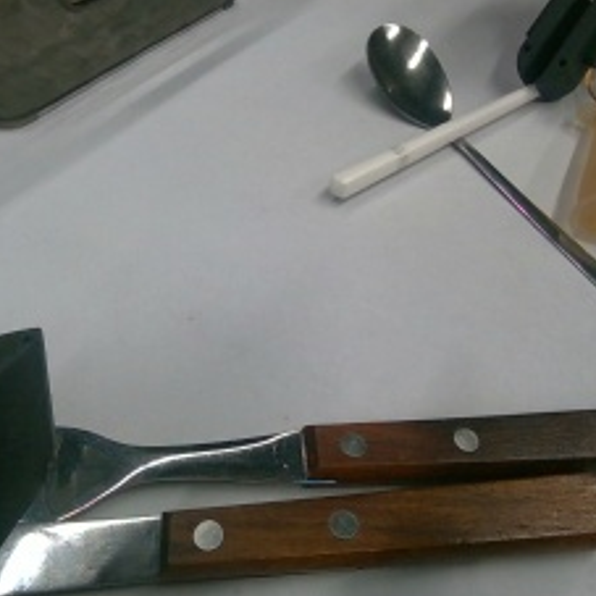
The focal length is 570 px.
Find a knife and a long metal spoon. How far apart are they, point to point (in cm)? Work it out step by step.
Knife: at (445, 521), depth ≈ 11.8 cm
Long metal spoon: at (405, 66), depth ≈ 22.8 cm
Offset across the image ≈ 14.3 cm
Depth offset = 22.8 − 11.8 = 11.0 cm
Total distance = √(offset across the image² + depth offset²) = √(14.3² + 11.0²) = 18.0 cm
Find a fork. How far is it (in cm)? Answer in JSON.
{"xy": [382, 452], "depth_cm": 12.7}
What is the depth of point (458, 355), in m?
0.160
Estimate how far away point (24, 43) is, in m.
0.192
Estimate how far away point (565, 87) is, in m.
0.238
